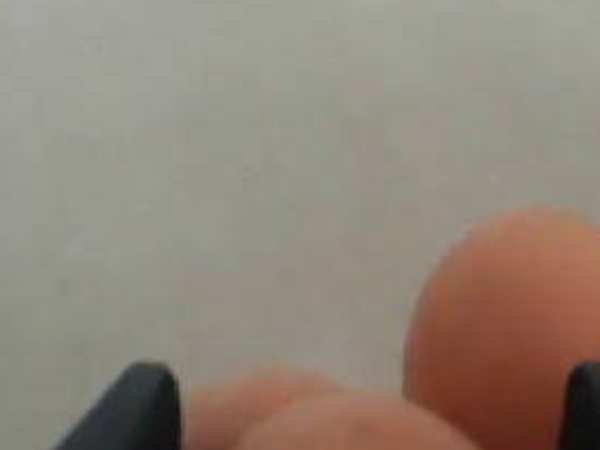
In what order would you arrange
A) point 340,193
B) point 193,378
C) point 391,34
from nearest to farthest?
point 193,378 → point 340,193 → point 391,34

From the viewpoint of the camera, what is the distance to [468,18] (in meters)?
0.392

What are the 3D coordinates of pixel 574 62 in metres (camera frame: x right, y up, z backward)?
(0.091, 0.054, -0.354)

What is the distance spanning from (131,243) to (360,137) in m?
0.078

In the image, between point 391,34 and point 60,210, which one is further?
point 391,34

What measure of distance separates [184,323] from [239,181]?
0.063 metres

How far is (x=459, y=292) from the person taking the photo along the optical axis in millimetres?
165

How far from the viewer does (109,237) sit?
321 mm

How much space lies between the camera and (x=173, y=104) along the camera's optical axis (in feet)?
1.243

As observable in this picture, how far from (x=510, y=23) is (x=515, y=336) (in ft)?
0.821

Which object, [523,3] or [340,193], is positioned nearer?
[340,193]

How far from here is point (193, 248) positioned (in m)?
0.308

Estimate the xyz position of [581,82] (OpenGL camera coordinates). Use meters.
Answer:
(0.091, 0.046, -0.343)

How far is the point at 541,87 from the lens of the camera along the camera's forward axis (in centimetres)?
34.6

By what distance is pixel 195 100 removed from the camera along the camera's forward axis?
1.239 ft

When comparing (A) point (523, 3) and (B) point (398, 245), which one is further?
(A) point (523, 3)

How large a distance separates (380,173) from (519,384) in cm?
17.4

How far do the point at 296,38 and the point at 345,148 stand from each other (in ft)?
0.271

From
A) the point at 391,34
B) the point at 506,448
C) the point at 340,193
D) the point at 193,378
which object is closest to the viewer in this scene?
the point at 506,448

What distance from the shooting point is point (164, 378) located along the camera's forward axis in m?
0.114

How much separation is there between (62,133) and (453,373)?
24.5cm

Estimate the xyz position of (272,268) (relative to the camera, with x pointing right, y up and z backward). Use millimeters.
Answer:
(-7, -11, -294)

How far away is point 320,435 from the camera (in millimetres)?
101
